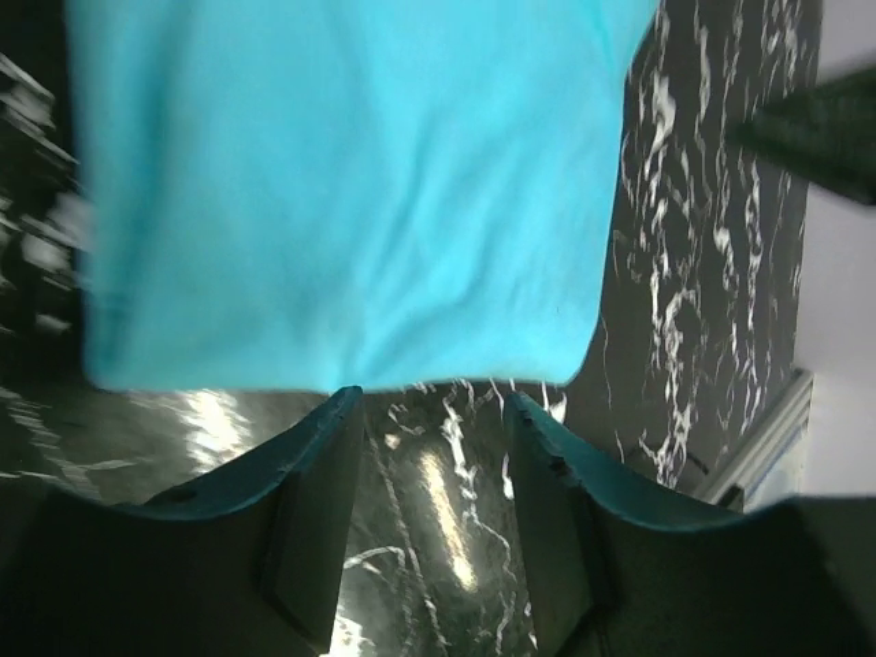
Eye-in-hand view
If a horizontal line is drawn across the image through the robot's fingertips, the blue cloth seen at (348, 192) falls above it.
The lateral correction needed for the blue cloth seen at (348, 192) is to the left.
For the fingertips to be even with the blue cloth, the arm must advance 6.7 cm.
